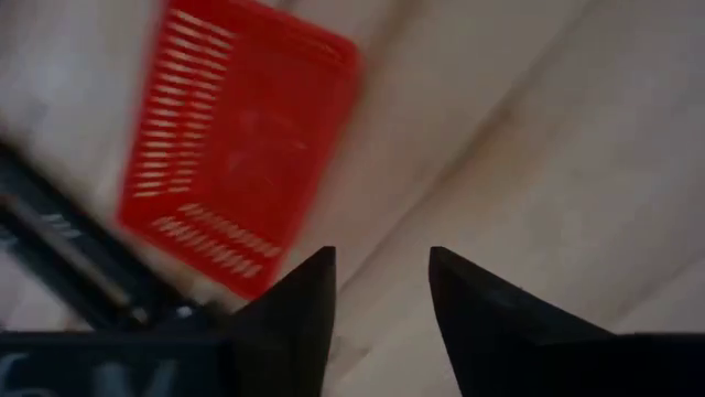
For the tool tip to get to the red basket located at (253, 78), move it 7.7 centimetres left, 5.1 centimetres up and 15.2 centimetres forward.
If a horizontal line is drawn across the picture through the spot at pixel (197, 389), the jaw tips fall above it.
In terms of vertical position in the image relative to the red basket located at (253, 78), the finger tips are further down.
